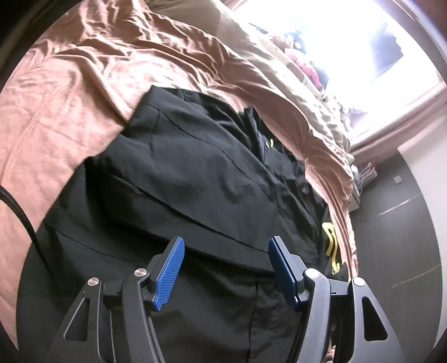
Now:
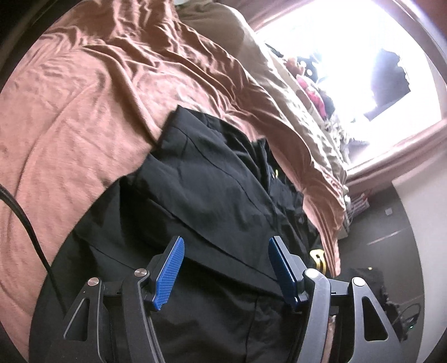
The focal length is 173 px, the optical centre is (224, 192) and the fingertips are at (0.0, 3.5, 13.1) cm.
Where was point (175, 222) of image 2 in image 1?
[143, 197]
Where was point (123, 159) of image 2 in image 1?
[93, 143]
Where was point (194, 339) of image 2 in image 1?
[186, 331]
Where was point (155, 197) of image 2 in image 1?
[119, 172]
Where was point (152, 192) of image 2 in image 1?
[116, 168]
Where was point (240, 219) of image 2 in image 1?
[228, 190]
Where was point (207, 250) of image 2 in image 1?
[188, 227]
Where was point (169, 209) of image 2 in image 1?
[135, 184]
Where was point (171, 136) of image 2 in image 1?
[141, 112]
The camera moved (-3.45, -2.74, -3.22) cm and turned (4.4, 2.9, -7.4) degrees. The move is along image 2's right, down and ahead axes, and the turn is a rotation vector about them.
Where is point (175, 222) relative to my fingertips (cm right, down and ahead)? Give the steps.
Same point in image 1: (143, 197)
Lens distortion: too large to triangulate
Depth ≈ 19.2 cm
Right of the camera ≈ -5.6 cm
Down from the camera ≈ 3.5 cm
Offset = (right, down, depth) - fingertips = (-5.6, 3.5, 19.2) - (0.0, 3.5, 13.1) = (-5.6, 0.0, 6.1) cm
Between the fingers? no
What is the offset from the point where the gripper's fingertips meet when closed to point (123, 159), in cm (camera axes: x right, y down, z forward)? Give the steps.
Same point in image 1: (93, 143)
Lens distortion: too large to triangulate
Depth ≈ 19.6 cm
Right of the camera ≈ -13.3 cm
Down from the camera ≈ -4.4 cm
Offset = (right, down, depth) - fingertips = (-13.3, -4.4, 19.6) - (0.0, 3.5, 13.1) = (-13.3, -7.9, 6.5) cm
Between the fingers? no
